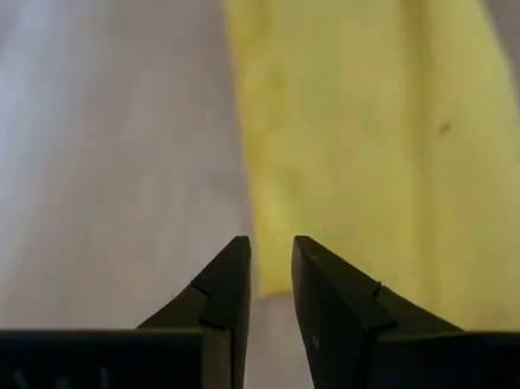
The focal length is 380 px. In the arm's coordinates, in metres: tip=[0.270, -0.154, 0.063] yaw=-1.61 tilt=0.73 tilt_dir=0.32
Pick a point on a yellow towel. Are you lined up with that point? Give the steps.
Yellow towel: pixel (397, 173)
Spot straight below the gripper: (301, 283)
Error right in the picture: about 0.046 m
Error up in the picture: about 0.047 m
Picture right, in the arm's axes = (cos(yaw), sin(yaw)) = (cos(-1.61), sin(-1.61)) = (-0.039, -0.999)
Picture up, in the arm's axes = (-sin(yaw), cos(yaw)) = (0.999, -0.039)
Move = error right * picture right + error up * picture up = 0.046 * (-0.039, -0.999) + 0.047 * (0.999, -0.039) = (0.045, -0.048) m
New position = tip + move = (0.270, -0.154) + (0.045, -0.048) = (0.315, -0.202) m
Length of the move = sqrt(0.045^2 + (-0.048)^2) = 0.066 m
Lined up (within 0.02 m)? 0.066 >= 0.02, so no
